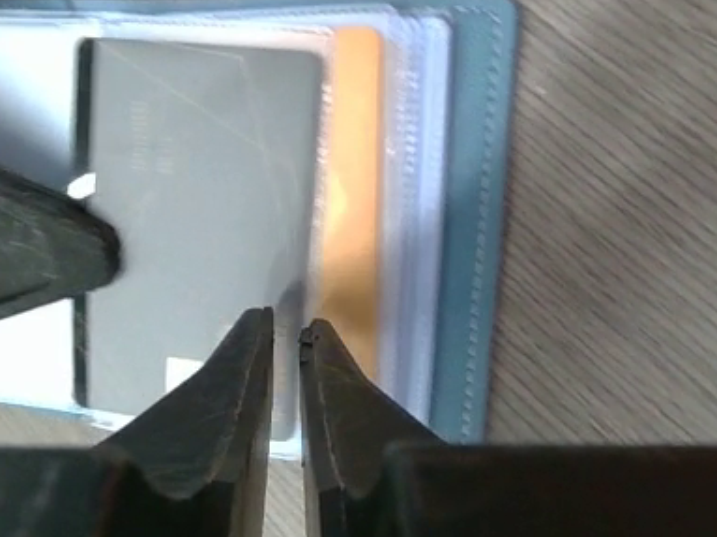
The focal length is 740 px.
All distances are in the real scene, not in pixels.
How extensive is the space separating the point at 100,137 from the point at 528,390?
10.7cm

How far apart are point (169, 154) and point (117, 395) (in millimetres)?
60

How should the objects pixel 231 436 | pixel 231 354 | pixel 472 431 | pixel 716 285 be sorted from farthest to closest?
pixel 472 431 > pixel 716 285 > pixel 231 354 > pixel 231 436

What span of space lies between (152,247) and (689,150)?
109 mm

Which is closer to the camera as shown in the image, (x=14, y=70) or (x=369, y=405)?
(x=369, y=405)

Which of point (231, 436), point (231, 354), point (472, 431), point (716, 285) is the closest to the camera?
point (231, 436)

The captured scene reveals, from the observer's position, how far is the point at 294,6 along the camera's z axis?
15.9 cm

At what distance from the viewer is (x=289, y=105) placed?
146 millimetres

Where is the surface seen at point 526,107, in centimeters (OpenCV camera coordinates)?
(3.3, -3.2, 14.5)

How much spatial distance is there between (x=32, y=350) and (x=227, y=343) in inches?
3.14

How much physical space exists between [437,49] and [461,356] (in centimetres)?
6.3

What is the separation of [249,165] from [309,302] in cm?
3.1

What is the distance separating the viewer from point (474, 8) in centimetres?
14.5

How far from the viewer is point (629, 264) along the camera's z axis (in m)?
0.143

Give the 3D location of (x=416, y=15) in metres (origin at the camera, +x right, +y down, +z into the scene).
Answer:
(0.011, -0.050, 0.143)

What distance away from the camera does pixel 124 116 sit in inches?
6.14

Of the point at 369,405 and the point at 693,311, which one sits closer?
the point at 369,405

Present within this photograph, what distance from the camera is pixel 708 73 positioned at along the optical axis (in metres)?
0.133

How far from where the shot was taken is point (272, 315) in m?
0.142

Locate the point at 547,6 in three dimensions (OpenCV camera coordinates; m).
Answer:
(0.036, -0.050, 0.141)

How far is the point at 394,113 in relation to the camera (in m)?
0.143

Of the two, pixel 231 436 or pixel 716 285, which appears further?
pixel 716 285

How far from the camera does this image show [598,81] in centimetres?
14.0
